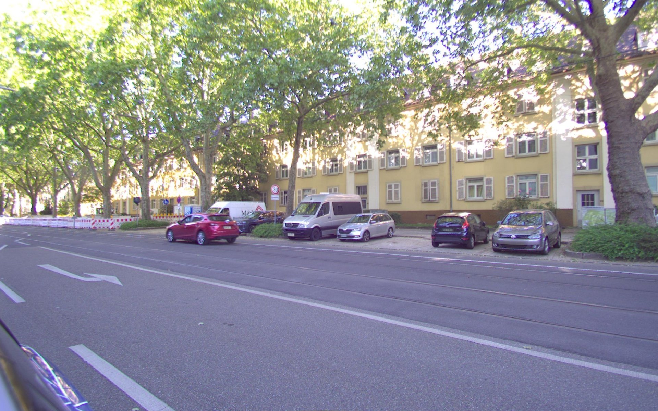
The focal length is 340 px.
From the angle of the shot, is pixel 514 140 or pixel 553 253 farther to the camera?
pixel 514 140

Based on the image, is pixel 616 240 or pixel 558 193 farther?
pixel 558 193

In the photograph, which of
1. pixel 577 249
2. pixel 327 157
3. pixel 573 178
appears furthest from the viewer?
pixel 327 157

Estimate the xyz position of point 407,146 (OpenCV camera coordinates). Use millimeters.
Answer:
(7205, -4846, 29430)

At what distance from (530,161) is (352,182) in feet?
48.3

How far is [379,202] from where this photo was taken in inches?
1224

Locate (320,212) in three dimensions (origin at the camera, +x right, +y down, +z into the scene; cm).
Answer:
(-19, 43, 1860)

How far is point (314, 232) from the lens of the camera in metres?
18.3

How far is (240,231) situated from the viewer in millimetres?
15329

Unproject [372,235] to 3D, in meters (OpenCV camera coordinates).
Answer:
(2.53, 1.60, 18.00)

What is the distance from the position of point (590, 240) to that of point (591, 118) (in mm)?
17676

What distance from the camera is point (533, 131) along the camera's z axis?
23621 millimetres

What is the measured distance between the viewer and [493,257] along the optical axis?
11.6m

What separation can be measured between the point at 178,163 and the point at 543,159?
4725cm

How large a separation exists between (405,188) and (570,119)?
12.2 meters

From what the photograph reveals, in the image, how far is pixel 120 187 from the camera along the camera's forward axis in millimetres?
65636

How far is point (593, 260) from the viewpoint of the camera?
35.7 ft

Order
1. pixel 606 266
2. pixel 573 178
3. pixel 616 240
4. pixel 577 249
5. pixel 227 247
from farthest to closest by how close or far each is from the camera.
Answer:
pixel 573 178 → pixel 227 247 → pixel 577 249 → pixel 616 240 → pixel 606 266

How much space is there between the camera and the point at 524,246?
39.1ft

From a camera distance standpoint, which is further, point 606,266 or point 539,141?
point 539,141

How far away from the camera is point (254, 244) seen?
17.0m

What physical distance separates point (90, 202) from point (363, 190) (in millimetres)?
59599

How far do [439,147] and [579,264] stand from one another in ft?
63.5
